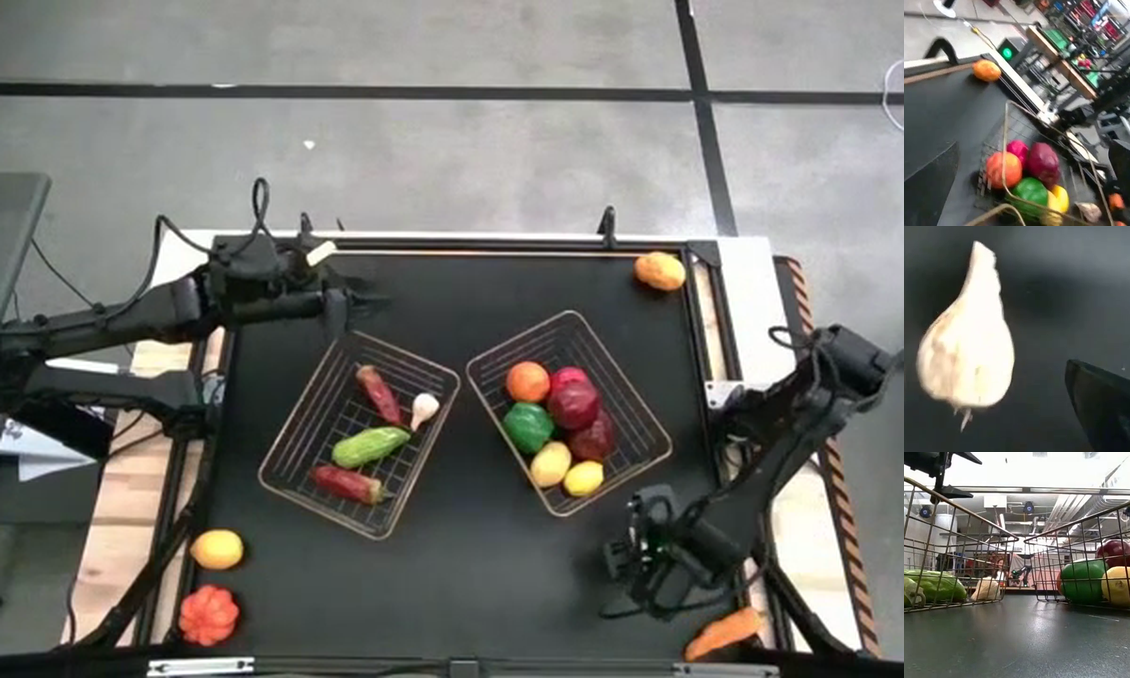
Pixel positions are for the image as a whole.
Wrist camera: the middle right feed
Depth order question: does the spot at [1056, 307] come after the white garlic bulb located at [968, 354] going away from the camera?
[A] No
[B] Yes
[B] Yes
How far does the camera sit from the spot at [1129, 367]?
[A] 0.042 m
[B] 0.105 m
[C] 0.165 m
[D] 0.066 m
[C] 0.165 m
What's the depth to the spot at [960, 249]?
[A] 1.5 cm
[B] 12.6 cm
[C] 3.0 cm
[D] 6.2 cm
[B] 12.6 cm
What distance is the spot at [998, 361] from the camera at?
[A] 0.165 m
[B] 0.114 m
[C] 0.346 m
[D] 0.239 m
[B] 0.114 m
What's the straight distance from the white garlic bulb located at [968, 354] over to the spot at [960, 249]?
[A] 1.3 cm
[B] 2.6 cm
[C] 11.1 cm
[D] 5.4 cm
[D] 5.4 cm
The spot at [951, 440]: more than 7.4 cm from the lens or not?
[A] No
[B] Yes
[B] Yes
